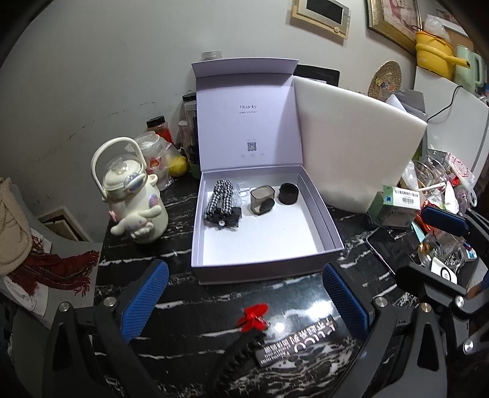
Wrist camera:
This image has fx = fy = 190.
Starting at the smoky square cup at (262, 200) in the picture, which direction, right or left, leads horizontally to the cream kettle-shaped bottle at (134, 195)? left
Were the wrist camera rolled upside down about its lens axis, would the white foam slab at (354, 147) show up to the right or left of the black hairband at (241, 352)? left
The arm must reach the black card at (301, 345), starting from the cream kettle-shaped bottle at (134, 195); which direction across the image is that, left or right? right
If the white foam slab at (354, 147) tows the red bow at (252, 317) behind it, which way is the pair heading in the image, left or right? right
